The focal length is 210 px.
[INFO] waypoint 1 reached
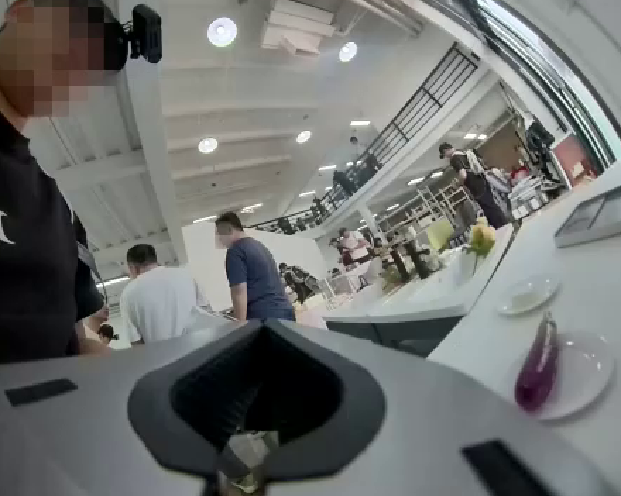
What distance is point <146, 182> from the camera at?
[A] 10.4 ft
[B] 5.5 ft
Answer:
[B] 5.5 ft
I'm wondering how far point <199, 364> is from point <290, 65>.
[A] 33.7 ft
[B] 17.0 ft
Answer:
[B] 17.0 ft
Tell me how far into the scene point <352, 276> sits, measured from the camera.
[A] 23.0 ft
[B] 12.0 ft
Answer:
[B] 12.0 ft
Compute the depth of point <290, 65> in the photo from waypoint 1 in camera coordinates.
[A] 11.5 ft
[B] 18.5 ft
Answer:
[A] 11.5 ft
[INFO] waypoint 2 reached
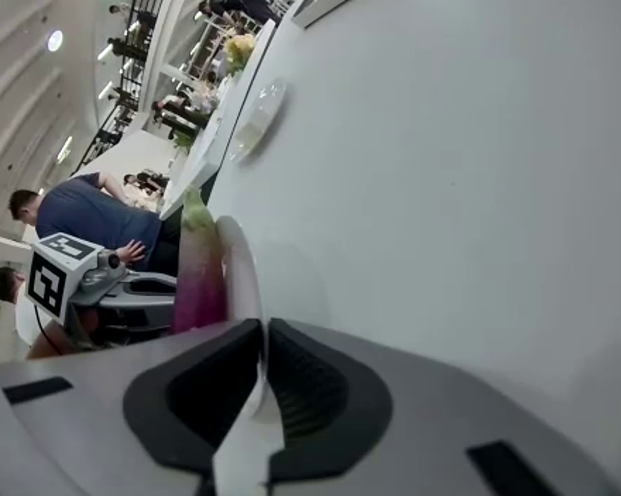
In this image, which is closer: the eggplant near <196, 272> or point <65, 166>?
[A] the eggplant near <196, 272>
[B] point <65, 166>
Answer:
[A] the eggplant near <196, 272>
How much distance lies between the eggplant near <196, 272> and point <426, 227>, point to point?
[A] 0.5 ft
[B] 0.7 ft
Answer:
[A] 0.5 ft
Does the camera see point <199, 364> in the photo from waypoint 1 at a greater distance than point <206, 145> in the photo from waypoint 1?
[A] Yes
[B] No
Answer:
[B] No
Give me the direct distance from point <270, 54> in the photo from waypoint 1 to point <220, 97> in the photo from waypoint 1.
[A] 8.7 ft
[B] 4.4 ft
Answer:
[B] 4.4 ft
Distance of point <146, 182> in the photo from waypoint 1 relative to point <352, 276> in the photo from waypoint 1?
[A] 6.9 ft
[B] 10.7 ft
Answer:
[B] 10.7 ft
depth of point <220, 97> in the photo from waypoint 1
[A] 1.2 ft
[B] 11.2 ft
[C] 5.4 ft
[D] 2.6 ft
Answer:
[B] 11.2 ft
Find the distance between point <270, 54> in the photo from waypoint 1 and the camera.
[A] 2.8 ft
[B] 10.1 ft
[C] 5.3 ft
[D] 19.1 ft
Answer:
[B] 10.1 ft
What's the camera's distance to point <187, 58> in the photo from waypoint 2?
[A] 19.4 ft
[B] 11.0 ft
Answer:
[B] 11.0 ft
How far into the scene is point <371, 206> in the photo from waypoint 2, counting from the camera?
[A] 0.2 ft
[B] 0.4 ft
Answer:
[B] 0.4 ft
